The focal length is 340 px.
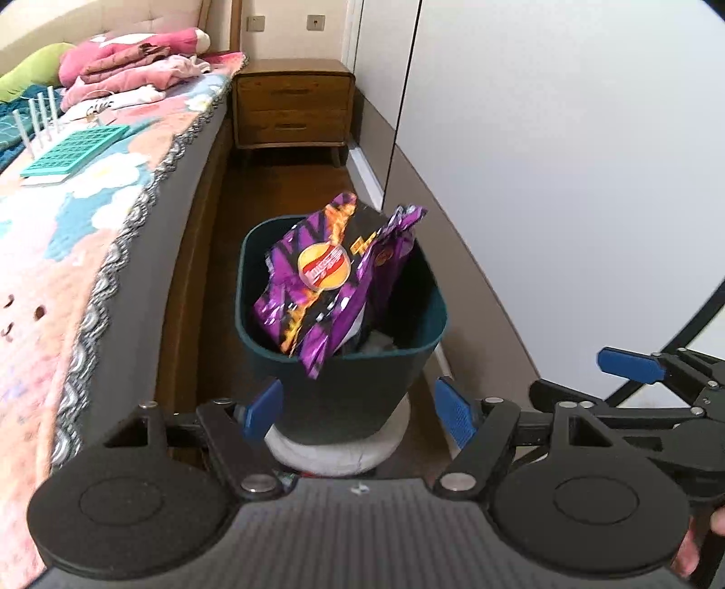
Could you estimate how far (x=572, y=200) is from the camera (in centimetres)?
34.0

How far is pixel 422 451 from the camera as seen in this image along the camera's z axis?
2.257 feet

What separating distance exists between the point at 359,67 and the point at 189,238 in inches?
40.68

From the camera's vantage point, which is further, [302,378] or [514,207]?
[514,207]

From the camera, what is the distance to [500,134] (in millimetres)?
451

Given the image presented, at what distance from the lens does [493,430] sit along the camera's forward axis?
7.9 centimetres

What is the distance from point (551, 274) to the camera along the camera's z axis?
0.394m

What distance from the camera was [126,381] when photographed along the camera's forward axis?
306 millimetres

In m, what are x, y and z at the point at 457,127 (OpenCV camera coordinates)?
(0.185, -0.333, 0.568)

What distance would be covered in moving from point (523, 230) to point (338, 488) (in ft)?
1.544

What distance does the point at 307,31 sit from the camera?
45.84 inches

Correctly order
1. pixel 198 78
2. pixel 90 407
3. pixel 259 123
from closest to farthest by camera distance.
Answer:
pixel 90 407 < pixel 198 78 < pixel 259 123

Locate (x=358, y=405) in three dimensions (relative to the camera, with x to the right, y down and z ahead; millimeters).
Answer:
(-3, 124, 390)

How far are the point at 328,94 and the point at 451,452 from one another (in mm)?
1262

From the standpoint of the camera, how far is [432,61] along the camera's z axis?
1.970 feet

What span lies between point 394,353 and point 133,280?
329mm

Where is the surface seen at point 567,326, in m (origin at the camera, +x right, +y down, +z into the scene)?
(0.262, 0.033, 0.370)

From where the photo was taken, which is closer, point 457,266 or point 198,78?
point 457,266

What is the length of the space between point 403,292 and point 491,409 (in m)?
0.367

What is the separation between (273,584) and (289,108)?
1374mm

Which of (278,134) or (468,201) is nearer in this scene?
(468,201)

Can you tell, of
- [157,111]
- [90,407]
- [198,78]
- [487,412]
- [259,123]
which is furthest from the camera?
[259,123]

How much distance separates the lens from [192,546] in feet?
0.126
